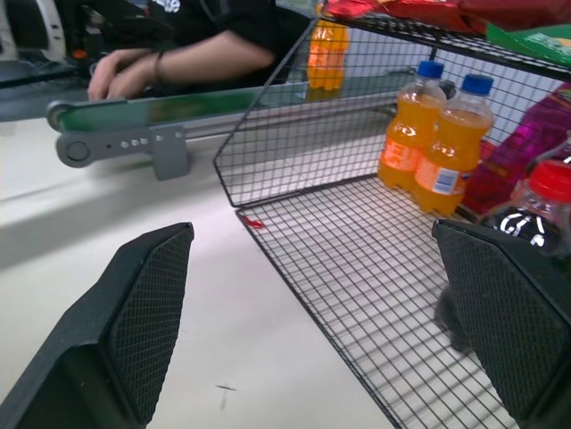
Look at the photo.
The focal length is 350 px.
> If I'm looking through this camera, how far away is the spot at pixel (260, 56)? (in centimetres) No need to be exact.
67cm
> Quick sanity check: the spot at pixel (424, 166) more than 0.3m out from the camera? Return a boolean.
true
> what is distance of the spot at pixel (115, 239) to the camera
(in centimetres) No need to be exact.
36cm
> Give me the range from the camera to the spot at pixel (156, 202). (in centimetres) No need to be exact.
41cm
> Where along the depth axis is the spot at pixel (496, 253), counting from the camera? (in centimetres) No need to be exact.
7cm
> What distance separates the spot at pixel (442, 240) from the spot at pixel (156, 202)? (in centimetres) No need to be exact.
37cm
